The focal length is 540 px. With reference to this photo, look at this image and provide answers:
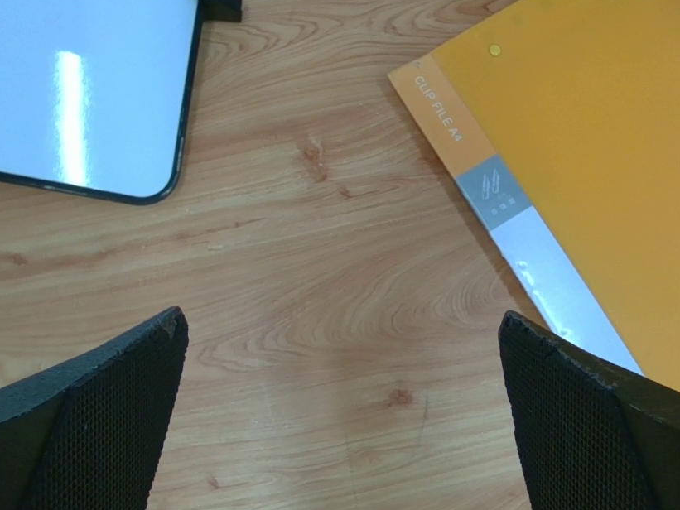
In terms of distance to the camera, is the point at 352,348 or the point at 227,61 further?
the point at 227,61

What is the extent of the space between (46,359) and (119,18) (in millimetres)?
222

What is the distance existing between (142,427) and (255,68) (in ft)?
1.03

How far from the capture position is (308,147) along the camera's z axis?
0.37 meters

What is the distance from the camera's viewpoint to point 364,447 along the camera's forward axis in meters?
0.35

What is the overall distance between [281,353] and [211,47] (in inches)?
8.68

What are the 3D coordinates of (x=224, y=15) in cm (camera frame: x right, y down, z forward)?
(-8.1, -16.8, 37.5)

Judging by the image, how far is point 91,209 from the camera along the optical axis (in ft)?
1.20

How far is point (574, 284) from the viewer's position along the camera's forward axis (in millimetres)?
346

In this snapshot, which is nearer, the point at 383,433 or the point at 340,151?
the point at 383,433

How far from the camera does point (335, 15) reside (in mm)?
388

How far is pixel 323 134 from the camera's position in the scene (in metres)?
0.38

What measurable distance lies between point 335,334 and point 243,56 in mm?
206

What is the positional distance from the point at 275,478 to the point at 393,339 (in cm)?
11.7

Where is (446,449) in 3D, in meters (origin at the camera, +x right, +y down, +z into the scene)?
(0.069, 0.127, 0.349)

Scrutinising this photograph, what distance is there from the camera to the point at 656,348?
340mm

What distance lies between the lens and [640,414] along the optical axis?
0.261 ft

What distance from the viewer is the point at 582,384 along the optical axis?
0.10m

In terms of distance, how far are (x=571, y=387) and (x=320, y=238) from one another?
273 millimetres

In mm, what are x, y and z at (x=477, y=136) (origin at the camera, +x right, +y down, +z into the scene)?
(92, -80, 360)

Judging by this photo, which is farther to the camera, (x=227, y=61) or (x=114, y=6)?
(x=227, y=61)
